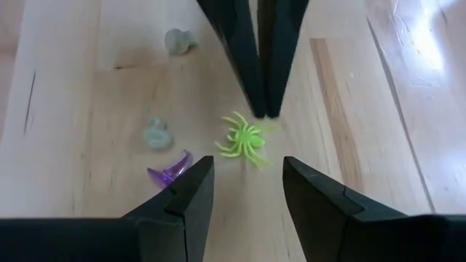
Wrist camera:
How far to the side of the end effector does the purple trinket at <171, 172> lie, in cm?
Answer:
Left: 4.1 centimeters
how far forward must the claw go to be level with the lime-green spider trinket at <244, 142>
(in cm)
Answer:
Around 2.1 centimeters
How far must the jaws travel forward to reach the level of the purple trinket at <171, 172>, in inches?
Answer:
Around 0.4 inches
